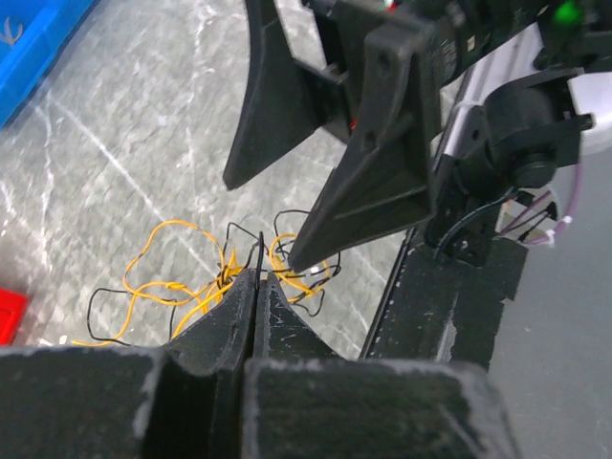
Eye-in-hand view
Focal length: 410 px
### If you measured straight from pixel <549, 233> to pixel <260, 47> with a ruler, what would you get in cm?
40.0 cm.

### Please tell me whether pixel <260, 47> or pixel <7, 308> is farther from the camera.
Pixel <7, 308>.

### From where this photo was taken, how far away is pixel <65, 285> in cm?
37.1 cm.

